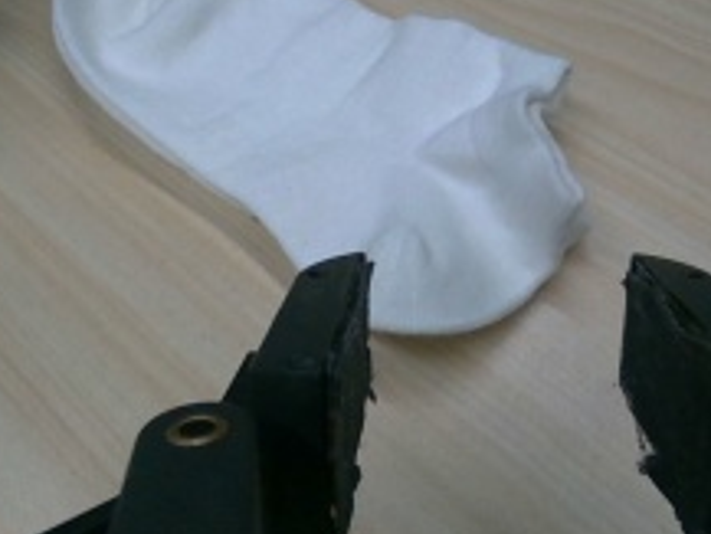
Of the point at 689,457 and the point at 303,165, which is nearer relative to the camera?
the point at 689,457

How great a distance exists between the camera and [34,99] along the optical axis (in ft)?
0.756

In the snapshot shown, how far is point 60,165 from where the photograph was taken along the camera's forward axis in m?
0.213

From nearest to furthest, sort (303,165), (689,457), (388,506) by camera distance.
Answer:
1. (689,457)
2. (388,506)
3. (303,165)

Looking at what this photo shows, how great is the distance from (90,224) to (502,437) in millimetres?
123

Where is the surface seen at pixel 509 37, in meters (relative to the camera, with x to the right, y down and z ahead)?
(0.049, -0.072, 0.219)

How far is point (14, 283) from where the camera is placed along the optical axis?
0.192m

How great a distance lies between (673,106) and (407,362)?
109 millimetres

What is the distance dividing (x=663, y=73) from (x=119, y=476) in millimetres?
180

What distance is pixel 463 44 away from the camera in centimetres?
19.3

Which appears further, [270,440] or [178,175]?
[178,175]

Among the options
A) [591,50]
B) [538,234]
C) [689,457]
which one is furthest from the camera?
[591,50]

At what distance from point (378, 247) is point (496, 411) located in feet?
0.154

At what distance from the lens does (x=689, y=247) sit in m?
0.169

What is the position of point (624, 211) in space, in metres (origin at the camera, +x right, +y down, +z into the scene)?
(0.070, -0.014, 0.178)

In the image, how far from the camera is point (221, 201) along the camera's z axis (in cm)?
19.8

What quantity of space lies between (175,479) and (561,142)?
0.158 m

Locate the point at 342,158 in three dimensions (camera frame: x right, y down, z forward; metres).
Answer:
(-0.003, -0.029, 0.189)

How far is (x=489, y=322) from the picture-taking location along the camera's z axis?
164 millimetres

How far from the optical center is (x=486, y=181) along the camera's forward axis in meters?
0.172

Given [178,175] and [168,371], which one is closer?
[168,371]

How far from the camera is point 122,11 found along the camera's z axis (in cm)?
22.8
